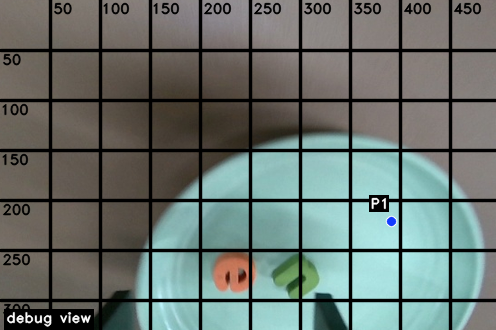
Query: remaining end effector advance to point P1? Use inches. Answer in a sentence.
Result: For the fingertips to be even with point P1, the arm must advance 1.9 inches.
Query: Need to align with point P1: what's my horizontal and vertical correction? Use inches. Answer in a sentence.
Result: To line the gripper up with point P1, it should move 3.8 inches to the right and 1.1 inches up.
